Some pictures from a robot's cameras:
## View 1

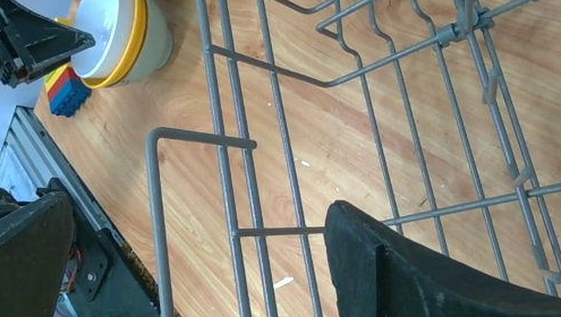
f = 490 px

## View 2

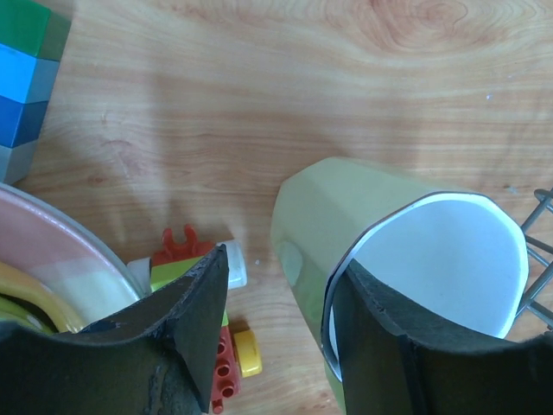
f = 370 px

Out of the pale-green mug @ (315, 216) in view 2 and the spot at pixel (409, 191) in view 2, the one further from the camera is the pale-green mug @ (315, 216) in view 2.
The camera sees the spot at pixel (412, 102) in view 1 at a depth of 37cm.
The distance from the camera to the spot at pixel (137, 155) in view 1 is 57cm.
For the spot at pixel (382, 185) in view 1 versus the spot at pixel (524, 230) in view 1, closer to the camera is the spot at pixel (524, 230) in view 1.
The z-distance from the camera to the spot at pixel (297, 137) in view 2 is 21cm.
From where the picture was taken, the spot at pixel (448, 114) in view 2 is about 23cm away.
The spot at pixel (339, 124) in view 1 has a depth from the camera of 41cm.
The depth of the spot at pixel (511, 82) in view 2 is 24cm.
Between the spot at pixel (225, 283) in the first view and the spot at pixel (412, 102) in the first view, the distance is 24cm.
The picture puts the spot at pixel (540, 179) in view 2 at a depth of 27cm.
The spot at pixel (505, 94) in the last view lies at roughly 24cm from the camera.
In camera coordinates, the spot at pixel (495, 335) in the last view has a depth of 14cm.
